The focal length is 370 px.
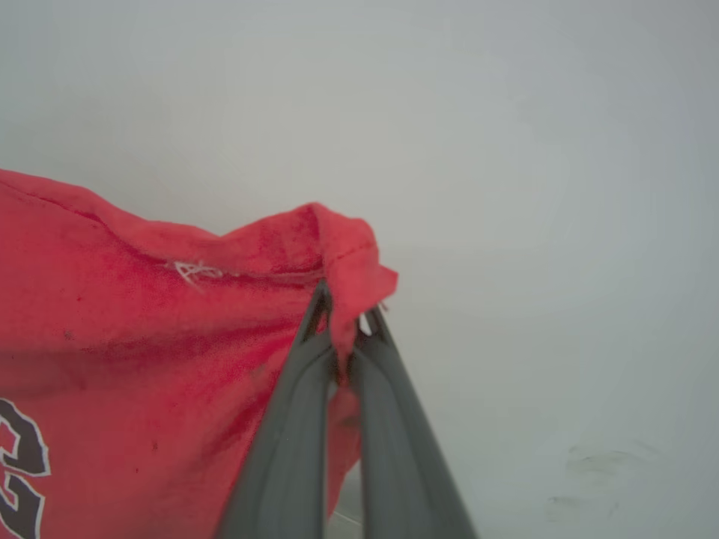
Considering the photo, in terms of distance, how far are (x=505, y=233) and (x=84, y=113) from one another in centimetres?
48.1

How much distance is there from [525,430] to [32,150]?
716mm

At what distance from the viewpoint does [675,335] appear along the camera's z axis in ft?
1.187

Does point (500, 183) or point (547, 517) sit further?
point (547, 517)

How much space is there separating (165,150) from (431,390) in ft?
1.384

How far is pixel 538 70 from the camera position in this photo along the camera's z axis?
298 millimetres

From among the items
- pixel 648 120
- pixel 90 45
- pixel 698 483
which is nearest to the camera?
pixel 648 120

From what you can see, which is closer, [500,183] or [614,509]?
[500,183]

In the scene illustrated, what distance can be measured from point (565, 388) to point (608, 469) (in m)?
0.140

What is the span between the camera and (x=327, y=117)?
34.2 cm

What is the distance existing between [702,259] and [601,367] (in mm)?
139

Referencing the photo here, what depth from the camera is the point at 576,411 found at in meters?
0.425

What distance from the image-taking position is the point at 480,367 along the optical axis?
1.404 ft

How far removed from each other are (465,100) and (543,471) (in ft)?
1.515

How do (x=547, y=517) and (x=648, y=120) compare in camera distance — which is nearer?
(x=648, y=120)

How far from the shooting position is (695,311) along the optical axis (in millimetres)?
349

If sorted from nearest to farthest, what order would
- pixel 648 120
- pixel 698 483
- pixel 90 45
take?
1. pixel 648 120
2. pixel 90 45
3. pixel 698 483

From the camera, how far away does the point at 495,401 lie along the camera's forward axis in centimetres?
44.6

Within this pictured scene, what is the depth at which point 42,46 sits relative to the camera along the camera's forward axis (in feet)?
1.210

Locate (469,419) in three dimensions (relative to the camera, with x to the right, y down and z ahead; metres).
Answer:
(0.137, 0.189, 0.467)

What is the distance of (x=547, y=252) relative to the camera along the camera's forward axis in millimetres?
354

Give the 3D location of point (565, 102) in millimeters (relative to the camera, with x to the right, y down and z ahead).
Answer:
(168, -137, 302)

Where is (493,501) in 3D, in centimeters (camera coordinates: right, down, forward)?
(18.9, 33.0, 52.6)
